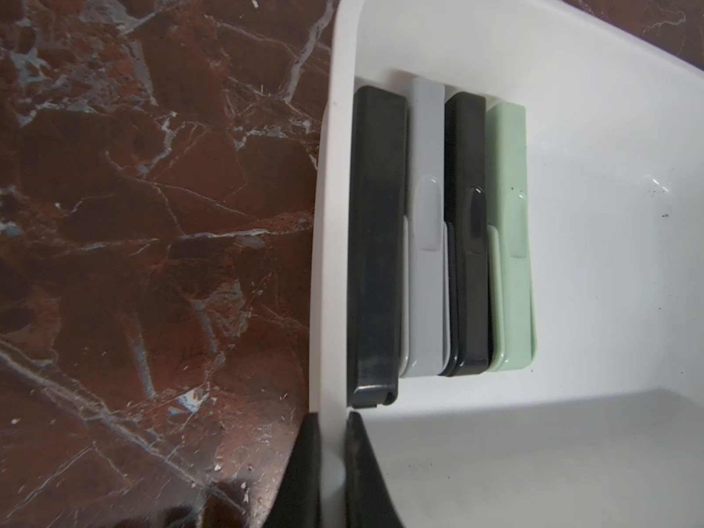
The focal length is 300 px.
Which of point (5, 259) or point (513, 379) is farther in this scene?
point (513, 379)

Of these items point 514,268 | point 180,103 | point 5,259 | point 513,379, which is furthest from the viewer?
point 513,379

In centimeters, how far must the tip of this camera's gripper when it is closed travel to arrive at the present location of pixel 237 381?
7.0

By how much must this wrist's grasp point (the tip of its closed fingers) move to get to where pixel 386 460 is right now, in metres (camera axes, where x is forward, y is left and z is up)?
(0.069, -0.025, -0.051)

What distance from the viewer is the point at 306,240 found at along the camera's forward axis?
162mm

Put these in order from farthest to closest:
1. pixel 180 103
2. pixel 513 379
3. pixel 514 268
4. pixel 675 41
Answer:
pixel 675 41 > pixel 513 379 > pixel 514 268 > pixel 180 103

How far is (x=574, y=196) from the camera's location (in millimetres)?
234

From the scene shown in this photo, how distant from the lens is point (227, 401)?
0.464ft

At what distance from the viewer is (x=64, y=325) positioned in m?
0.12

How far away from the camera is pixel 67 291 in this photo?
12.0 centimetres

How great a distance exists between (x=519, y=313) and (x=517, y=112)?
0.347 feet

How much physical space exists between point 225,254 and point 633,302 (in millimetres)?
310

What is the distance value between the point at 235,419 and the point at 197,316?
0.05 metres

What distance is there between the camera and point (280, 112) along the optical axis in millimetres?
163

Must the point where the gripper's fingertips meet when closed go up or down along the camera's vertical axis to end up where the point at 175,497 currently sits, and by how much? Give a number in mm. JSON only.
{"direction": "down", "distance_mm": 50}

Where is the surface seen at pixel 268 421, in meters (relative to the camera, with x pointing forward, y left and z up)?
(0.148, 0.043, -0.075)

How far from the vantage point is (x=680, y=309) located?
0.909 feet

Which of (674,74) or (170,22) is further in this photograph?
(674,74)

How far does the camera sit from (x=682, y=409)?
0.26 metres

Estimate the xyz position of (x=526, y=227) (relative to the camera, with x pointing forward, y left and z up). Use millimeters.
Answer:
(175, -98, 20)

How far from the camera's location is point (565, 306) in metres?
0.22

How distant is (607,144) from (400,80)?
170mm

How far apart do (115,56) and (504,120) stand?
0.662 feet

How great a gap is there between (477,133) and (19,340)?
9.06 inches

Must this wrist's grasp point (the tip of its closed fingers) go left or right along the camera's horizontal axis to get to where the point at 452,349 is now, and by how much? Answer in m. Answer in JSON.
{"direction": "right", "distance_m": 0.057}

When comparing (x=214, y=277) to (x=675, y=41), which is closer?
(x=214, y=277)

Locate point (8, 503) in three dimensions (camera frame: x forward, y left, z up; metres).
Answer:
(0.108, 0.136, -0.089)
